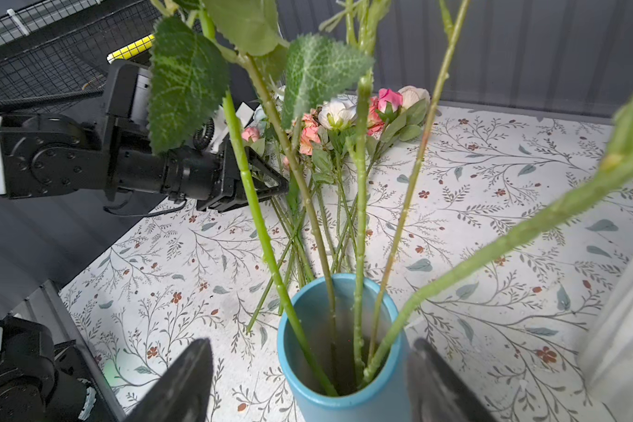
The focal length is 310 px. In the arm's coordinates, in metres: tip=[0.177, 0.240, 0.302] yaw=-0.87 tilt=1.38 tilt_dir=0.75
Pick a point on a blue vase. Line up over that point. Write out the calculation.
Blue vase: pixel (351, 413)
Going straight down, the gripper lands: below the picture
Offset right in the picture ≈ -0.002 m
Offset up in the picture ≈ 0.011 m
Picture right, in the arm's axes = (cos(yaw), sin(yaw)) = (cos(-0.87), sin(-0.87)) = (0.645, -0.764)
Picture up, in the arm's axes = (-sin(yaw), cos(yaw)) = (0.764, 0.645)
Move = offset right * picture right + offset up * picture up = -0.002 * (0.645, -0.764) + 0.011 * (0.764, 0.645) = (0.007, 0.009) m
Goal = tip + move = (0.177, 0.240) + (0.007, 0.009) = (0.184, 0.249) m
Distance to move = sqrt(0.007^2 + 0.009^2) = 0.011 m
Lined up before moving (within 0.02 m)? 0.011 < 0.02, so yes
